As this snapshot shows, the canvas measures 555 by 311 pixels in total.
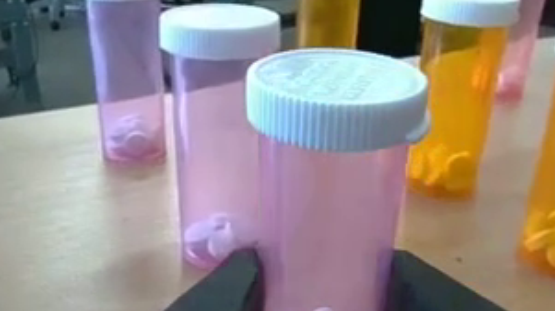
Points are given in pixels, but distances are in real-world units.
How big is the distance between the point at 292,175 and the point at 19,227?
0.11m

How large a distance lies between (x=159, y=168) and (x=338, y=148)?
12.7 centimetres

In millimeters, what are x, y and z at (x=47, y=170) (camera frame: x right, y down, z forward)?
(-77, 5, 198)

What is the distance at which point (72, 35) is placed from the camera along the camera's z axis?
13.152ft

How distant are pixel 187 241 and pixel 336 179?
7.3 centimetres

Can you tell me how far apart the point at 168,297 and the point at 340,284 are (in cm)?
5.9

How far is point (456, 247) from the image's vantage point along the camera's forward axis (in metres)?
0.16

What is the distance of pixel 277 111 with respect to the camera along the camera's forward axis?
0.275 ft

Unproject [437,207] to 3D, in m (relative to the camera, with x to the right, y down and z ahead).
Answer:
(0.049, 0.016, 0.182)

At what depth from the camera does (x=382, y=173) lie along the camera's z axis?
89 mm

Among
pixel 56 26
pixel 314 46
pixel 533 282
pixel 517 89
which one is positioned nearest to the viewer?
pixel 533 282

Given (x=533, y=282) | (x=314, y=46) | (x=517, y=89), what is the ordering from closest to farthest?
(x=533, y=282), (x=314, y=46), (x=517, y=89)

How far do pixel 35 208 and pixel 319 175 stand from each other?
118 mm

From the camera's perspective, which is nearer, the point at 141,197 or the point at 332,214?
the point at 332,214

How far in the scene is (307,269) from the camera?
95mm

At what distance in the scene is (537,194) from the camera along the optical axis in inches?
5.99

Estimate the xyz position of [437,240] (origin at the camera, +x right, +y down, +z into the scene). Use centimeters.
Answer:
(4.5, 2.4, 16.6)

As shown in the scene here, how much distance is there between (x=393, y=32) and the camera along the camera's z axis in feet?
11.01

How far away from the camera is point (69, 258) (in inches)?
6.06

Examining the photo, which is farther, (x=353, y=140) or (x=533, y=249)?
(x=533, y=249)

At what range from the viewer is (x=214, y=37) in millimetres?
123

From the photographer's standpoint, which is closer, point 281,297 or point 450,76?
point 281,297

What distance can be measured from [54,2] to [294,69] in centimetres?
427.6
